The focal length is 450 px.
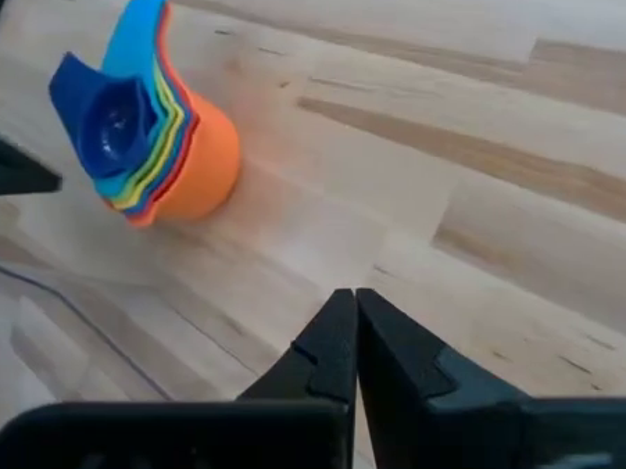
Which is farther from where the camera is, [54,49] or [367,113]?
[54,49]

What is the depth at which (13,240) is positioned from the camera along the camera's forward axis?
0.398 meters

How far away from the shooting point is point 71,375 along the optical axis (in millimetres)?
338

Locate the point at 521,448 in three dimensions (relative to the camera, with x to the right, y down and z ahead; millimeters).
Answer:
(17, 18, 37)

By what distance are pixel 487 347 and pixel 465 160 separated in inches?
3.61

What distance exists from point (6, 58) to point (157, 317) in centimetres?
33.9

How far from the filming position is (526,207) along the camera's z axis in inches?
8.28

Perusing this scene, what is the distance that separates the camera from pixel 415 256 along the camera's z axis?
23.2 cm

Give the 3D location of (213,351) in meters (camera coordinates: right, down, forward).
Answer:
(-0.062, 0.073, 0.281)

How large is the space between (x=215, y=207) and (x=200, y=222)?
0.051 ft

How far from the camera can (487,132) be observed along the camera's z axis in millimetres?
223

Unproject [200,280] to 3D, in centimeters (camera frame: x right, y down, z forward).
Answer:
(-7.3, 3.0, 29.4)

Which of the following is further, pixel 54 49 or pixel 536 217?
pixel 54 49

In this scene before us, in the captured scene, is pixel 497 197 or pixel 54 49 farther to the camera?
pixel 54 49

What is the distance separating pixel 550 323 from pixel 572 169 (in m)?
0.071

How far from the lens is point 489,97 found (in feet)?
0.738

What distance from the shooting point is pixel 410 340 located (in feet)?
0.252

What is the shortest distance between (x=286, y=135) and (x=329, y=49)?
0.058m

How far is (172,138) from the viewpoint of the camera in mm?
235

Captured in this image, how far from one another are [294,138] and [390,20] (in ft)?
0.286

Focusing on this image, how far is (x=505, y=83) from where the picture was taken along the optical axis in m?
0.222

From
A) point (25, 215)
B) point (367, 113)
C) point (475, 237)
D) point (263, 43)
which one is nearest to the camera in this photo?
point (475, 237)

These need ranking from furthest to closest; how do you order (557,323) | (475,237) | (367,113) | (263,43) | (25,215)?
(25,215) > (263,43) > (367,113) > (475,237) > (557,323)
